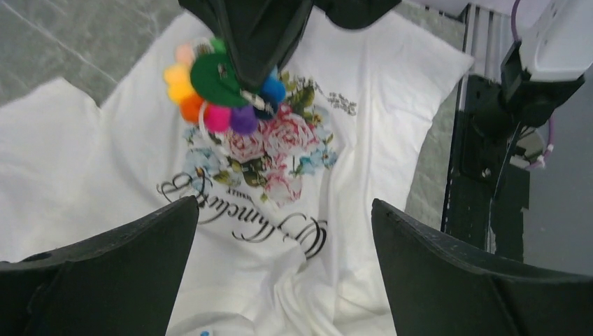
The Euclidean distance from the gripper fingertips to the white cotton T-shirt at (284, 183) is 0.249 m.
